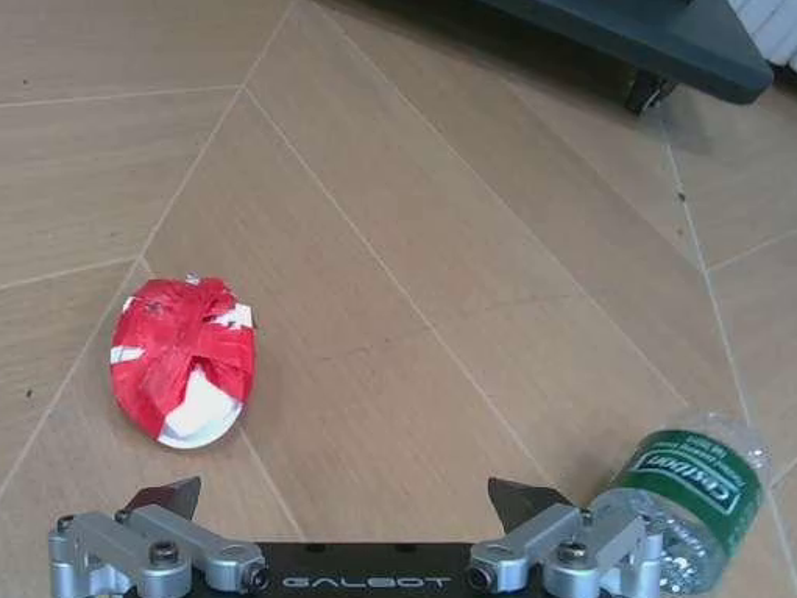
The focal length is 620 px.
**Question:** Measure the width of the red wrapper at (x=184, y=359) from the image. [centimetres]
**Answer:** Roughly 6.3 centimetres

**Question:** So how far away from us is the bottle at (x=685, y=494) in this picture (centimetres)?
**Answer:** Roughly 27.9 centimetres

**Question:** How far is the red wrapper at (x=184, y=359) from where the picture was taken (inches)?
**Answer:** Roughly 10.7 inches

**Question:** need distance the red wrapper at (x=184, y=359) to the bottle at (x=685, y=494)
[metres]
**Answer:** Roughly 0.235 metres

